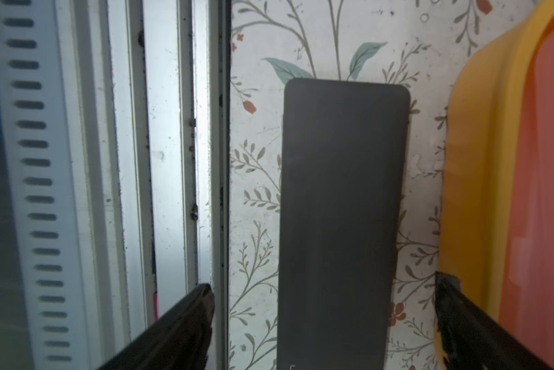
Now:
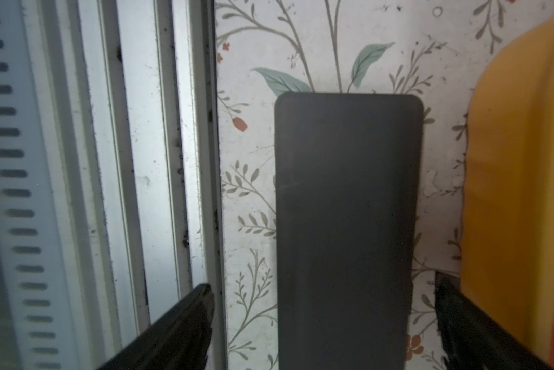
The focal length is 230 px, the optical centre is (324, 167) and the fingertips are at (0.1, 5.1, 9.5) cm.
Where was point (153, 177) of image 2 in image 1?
[167, 152]
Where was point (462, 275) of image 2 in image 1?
[440, 248]
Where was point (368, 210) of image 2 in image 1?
[361, 184]
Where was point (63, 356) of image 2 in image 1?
[71, 319]
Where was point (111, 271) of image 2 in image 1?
[123, 239]
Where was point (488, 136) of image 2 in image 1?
[463, 125]
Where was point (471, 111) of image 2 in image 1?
[450, 104]
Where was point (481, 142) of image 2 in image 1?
[457, 130]
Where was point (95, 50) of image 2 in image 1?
[120, 34]
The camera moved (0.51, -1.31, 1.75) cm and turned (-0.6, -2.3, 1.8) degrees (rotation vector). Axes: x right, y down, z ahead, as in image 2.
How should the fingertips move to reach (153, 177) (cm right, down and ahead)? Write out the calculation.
Match in image 1: (167, 152)
Lens distortion: small
With the camera's turn undone = (167, 152) rotated by (0.6, 2.3, -1.8) degrees = (180, 155)
Disparity in x = 180 - 153 = 27 px
Pixels from centre = 180 - 324 = -144 px
Depth = (focal length * move right - pixels from centre * move ahead) / disparity = (230 * 0.51 - (-144) * 1.75) / 27 = (117.3 - (-252)) / 27 = 369.3 / 27 = 13.7 cm
Right of the camera = (x - centre x) * depth / focal length = (153 - 324) * 13.7 / 230 = -10.2 cm
Down from the camera = (y - centre y) * depth / focal length = (177 - 167) * 13.7 / 230 = 0.6 cm
Offset = (right, down, depth) - fingertips = (-10.2, 0.6, 13.7) - (0.1, 5.1, 9.5) = (-10.3, -4.5, 4.2) cm
Would closing now pinch that exact spot? no
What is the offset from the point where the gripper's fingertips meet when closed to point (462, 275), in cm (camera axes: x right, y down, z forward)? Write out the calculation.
Match in image 1: (440, 248)
Lens distortion: small
With the camera's turn undone = (440, 248) rotated by (0.6, 2.3, -1.8) degrees = (454, 243)
Disparity in y = 243 - 275 = -32 px
Pixels from centre = 243 - 167 = 76 px
Depth = (focal length * move down - pixels from centre * move ahead) / disparity = (230 * (-1.31) - 76 * 1.75) / (-32) = (-301.3 - 133) / (-32) = -434.3 / (-32) = 13.6 cm
Right of the camera: about 8.2 cm
Down from the camera: about 6.0 cm
Offset = (right, down, depth) - fingertips = (8.2, 6.0, 13.6) - (0.1, 5.1, 9.5) = (8.1, 0.9, 4.1) cm
Would closing now pinch that exact spot? no
